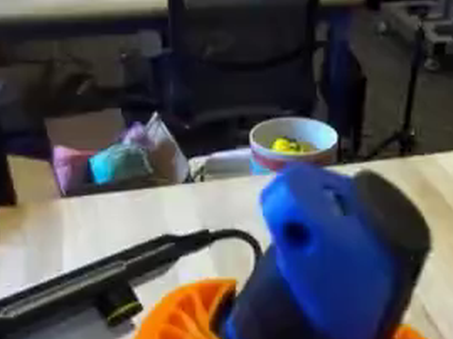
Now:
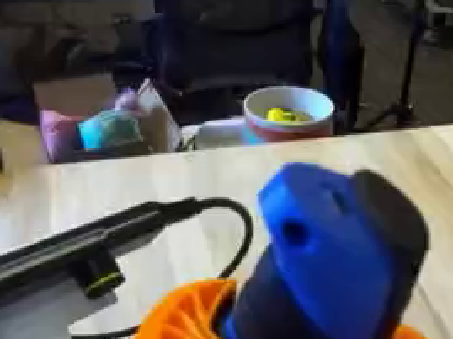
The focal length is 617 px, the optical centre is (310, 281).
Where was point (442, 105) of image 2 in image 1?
[443, 131]
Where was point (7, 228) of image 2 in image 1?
[22, 260]
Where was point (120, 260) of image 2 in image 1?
[138, 290]
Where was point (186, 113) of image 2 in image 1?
[193, 145]
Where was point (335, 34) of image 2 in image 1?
[337, 65]
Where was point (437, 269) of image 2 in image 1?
[441, 290]
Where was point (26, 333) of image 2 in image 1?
out of view
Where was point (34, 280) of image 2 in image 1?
[59, 310]
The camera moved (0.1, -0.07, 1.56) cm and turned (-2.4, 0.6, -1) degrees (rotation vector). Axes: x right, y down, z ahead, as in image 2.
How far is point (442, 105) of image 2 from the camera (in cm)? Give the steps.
In image 1: (443, 131)
Lens distortion: small
Without the rotation = (443, 131) rotated by (2.4, -0.6, 1) degrees = (441, 106)
Shift in x = 441 - 442 = -1 px, too small to triangulate
Depth by eye ~ 324.4 cm
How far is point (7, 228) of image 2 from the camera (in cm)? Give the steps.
In image 1: (22, 260)
Lens distortion: small
Without the rotation = (22, 260) rotated by (2.4, -0.6, 1) degrees = (14, 229)
Shift in x = 14 - 7 = 7 px, too small to triangulate
Depth by eye ~ 75.3 cm
